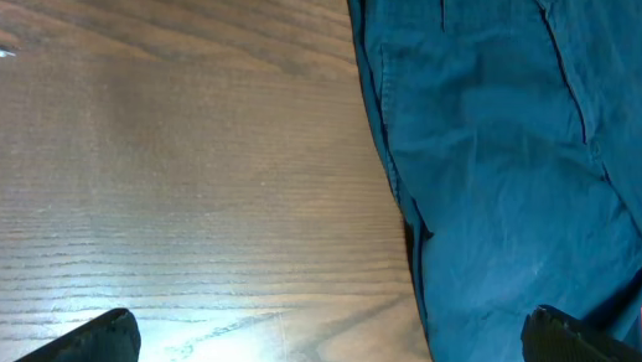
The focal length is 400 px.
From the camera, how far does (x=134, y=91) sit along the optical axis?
26.4 cm

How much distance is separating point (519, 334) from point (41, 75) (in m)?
0.442

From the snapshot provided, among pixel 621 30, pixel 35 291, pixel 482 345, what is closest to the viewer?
pixel 35 291

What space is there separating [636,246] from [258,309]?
409 mm

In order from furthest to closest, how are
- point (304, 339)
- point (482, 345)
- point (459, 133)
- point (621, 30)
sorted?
point (621, 30), point (482, 345), point (459, 133), point (304, 339)

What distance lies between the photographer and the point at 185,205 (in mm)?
279

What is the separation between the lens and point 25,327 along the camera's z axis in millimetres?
246

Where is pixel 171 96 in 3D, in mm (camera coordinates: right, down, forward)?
(-100, -57, 273)

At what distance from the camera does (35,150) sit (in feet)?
0.801

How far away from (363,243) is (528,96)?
20.8 centimetres

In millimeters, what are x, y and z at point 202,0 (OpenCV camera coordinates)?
(-81, -123, 278)

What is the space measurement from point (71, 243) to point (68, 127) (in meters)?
0.072

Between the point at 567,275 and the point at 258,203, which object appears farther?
the point at 567,275

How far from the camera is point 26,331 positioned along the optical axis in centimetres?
24.6

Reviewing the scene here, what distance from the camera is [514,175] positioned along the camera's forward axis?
0.365 meters

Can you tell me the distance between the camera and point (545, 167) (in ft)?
1.239

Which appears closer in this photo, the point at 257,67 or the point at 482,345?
the point at 257,67

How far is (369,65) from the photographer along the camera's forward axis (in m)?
0.322

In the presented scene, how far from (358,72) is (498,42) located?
0.450ft

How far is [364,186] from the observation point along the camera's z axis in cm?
33.4

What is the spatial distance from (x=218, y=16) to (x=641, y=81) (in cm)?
44.4

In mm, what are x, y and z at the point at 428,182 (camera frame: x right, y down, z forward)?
(91, 2, 338)

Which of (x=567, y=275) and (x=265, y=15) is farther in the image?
(x=567, y=275)
